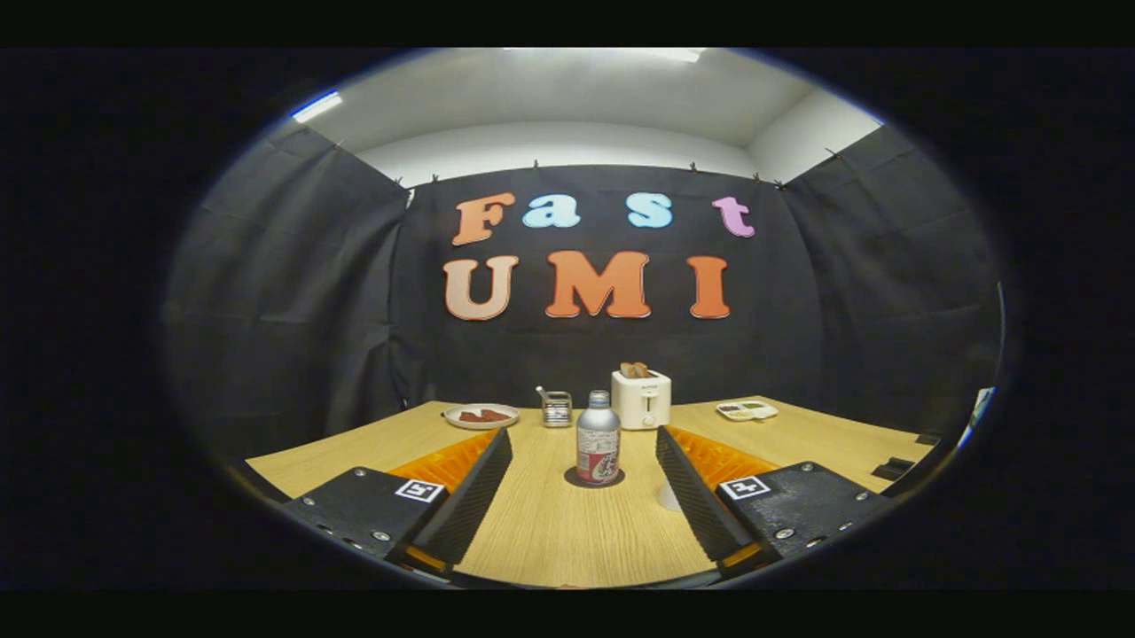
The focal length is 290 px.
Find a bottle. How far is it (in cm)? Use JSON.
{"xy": [598, 441], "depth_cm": 38.1}
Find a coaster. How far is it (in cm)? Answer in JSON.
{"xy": [573, 479], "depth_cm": 41.1}
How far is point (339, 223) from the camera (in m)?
0.71
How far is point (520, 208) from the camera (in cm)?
103.5
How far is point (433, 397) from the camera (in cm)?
106.3
